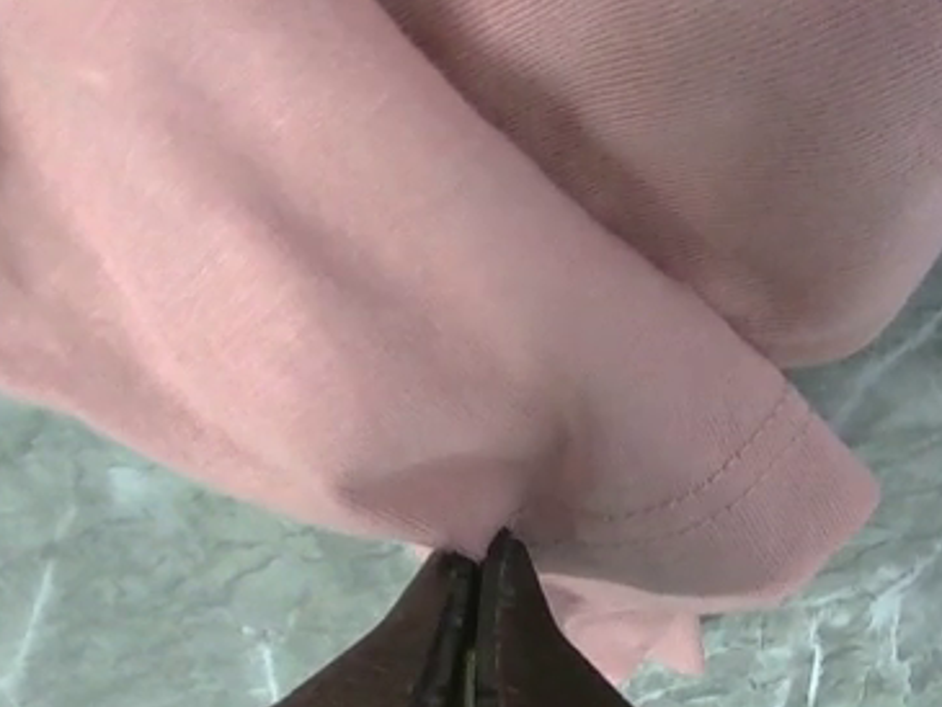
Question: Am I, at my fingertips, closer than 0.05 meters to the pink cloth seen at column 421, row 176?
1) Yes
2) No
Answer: 2

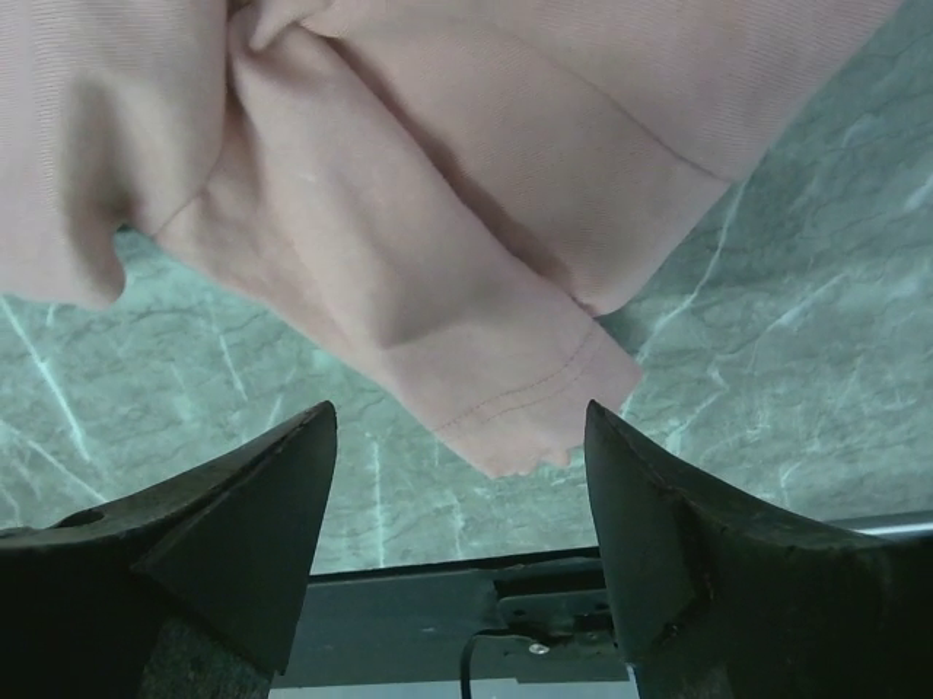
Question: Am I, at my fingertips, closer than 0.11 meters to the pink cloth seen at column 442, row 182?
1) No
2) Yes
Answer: 2

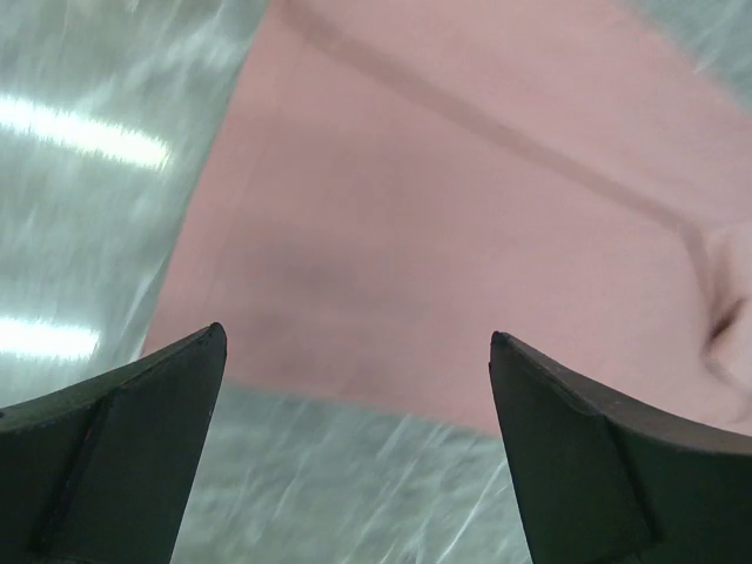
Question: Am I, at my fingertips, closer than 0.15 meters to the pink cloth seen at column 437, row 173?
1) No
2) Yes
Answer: 1

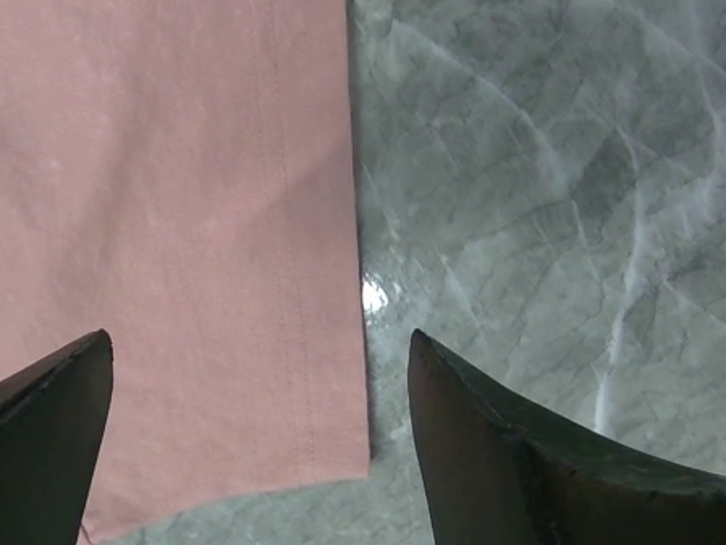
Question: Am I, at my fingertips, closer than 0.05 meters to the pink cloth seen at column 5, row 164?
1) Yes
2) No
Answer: 2

